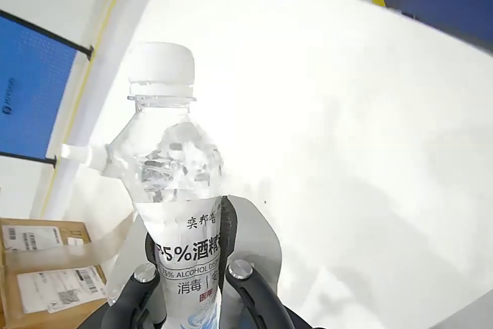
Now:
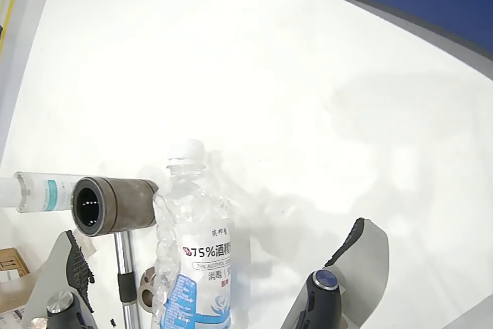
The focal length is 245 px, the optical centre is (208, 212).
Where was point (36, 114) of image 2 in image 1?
[119, 110]
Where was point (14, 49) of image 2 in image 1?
[101, 68]
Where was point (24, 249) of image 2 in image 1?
[90, 223]
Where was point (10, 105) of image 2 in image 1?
[92, 114]
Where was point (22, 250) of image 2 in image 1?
[89, 224]
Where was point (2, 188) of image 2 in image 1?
[93, 150]
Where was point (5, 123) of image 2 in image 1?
[85, 129]
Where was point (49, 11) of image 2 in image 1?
[140, 28]
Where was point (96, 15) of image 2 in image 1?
[178, 30]
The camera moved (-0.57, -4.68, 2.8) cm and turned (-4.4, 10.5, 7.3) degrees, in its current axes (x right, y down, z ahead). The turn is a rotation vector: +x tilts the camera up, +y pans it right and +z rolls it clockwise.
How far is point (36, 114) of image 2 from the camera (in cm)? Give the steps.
In image 1: (119, 110)
Lens distortion: small
Corrected for the turn = (119, 110) rotated by (4.4, -10.5, -7.3) degrees = (44, 93)
Parallax in y = 93 - 114 = -21 px
Pixels from centre = 93 - 212 = -119 px
Depth = (focal length × move down - pixels from centre × move ahead) / parallax = (245 × (-4.68) - (-119) × 2.8) / (-21) = (-1146.6 - (-333.2)) / (-21) = -813.4 / (-21) = 38.7 cm
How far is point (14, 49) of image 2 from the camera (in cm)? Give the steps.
In image 1: (101, 68)
Lens distortion: too large to triangulate
Depth ≈ 185.9 cm
